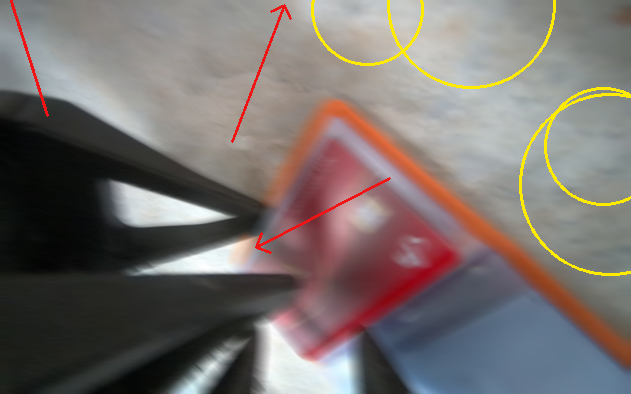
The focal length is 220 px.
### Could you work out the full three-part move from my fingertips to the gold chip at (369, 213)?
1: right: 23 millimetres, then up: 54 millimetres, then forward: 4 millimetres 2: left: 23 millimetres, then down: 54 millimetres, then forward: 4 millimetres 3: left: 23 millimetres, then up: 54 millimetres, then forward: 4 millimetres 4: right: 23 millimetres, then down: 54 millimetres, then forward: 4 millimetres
1

